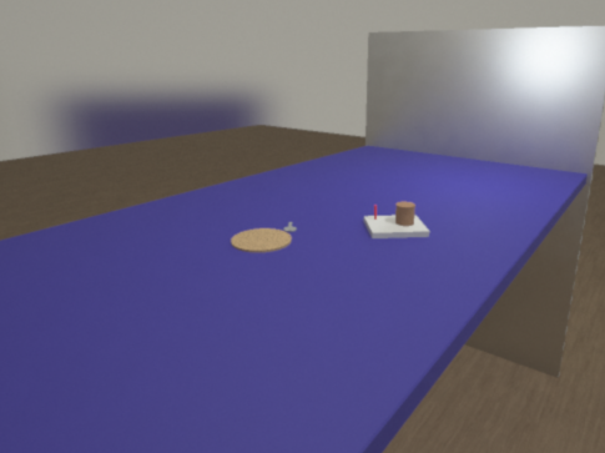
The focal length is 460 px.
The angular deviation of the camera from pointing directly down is 70°.
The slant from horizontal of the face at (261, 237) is 0°.
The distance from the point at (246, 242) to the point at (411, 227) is 28 centimetres.
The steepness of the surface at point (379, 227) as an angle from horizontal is 2°.
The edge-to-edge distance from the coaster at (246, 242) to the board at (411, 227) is 14 centimetres.
